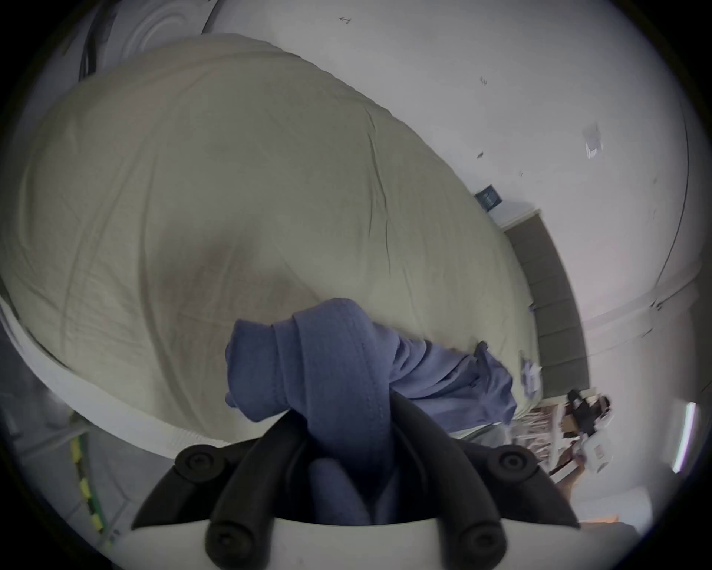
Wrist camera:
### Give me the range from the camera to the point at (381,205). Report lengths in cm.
It's roughly 37.3 centimeters from the lens.

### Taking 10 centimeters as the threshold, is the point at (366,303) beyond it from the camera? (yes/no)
yes

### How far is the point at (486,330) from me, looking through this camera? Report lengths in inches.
It's about 19.2 inches away.

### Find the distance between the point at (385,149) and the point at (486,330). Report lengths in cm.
Straight line: 55.6 centimeters.

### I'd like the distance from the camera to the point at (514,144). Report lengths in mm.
About 772 millimeters.

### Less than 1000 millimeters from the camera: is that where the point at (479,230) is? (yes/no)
yes

